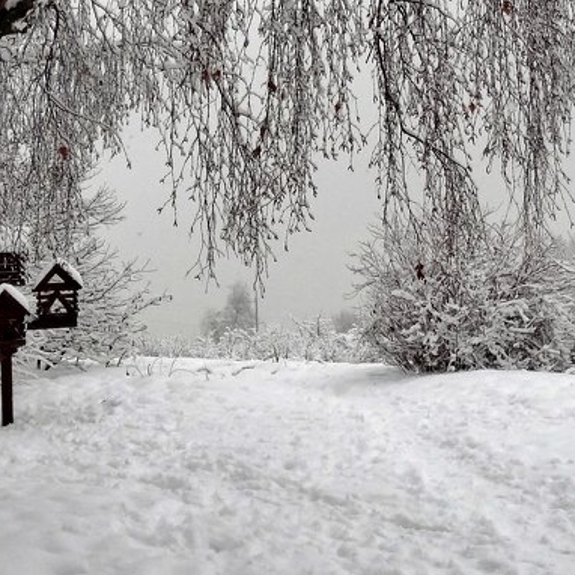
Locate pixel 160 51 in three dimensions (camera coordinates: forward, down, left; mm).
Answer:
(4336, -1360, 733)

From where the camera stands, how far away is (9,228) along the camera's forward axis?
740 cm

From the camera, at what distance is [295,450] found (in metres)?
7.11

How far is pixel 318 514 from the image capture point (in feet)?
16.7

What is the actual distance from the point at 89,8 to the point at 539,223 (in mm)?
2735

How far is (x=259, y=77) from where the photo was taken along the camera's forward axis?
3.27m

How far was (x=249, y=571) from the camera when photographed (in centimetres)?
397

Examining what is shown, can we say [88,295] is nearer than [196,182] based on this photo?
No

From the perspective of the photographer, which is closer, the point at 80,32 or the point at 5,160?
the point at 80,32

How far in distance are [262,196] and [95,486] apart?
112 inches

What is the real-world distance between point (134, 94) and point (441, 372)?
8.56m

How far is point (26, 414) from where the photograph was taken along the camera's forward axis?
9.77 metres

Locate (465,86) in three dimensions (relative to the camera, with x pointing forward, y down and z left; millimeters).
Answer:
(3008, -811, -721)

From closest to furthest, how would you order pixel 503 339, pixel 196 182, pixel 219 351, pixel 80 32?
pixel 196 182, pixel 80 32, pixel 503 339, pixel 219 351

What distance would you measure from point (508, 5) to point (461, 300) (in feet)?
32.2

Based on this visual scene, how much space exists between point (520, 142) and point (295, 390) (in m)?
8.50

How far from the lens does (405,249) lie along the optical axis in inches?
151

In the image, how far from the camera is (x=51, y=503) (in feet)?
15.3

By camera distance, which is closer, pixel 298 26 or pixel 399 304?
pixel 298 26

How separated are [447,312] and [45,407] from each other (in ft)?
19.5

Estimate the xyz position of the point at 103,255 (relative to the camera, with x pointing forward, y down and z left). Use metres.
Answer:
(13.99, -0.62, 3.29)

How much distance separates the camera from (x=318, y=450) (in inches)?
281

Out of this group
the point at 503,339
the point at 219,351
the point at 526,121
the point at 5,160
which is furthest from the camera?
the point at 219,351
